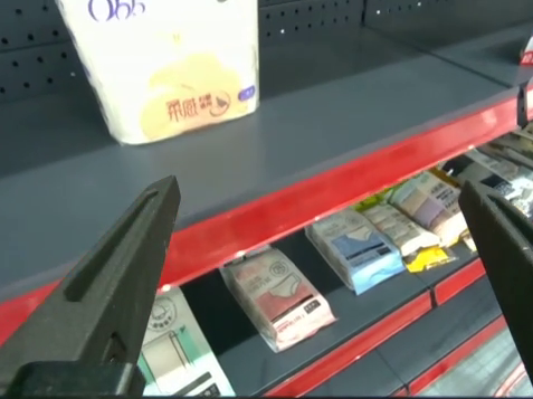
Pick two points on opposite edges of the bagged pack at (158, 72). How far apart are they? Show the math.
Actual span: about 15.9 cm
Edge pixels: (86, 72), (257, 72)
Apparent span = 257 - 86 = 171 px
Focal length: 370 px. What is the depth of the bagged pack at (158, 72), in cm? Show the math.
Depth = focal length * actual span / apparent span = 370 * 15.9 / 171 = 34.4 cm
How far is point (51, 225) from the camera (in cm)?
29.0
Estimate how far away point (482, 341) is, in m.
1.068
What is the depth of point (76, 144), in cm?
37.4
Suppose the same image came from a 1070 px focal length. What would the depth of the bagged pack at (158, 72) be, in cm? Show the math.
Depth = focal length * actual span / apparent span = 1070 * 15.9 / 171 = 99.5 cm
